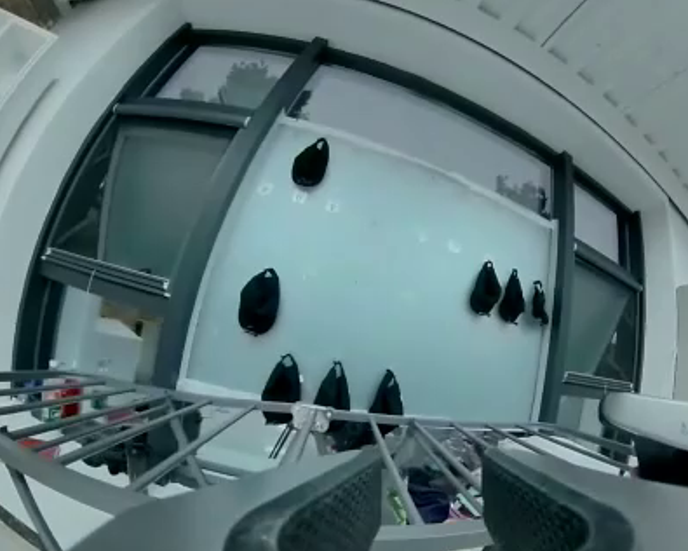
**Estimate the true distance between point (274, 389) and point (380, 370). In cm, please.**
41.9

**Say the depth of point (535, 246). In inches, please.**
47.4

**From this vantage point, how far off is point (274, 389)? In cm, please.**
95.3

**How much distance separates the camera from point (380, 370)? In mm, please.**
1029

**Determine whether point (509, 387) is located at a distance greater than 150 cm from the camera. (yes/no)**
no

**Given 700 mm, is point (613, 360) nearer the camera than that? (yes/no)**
no

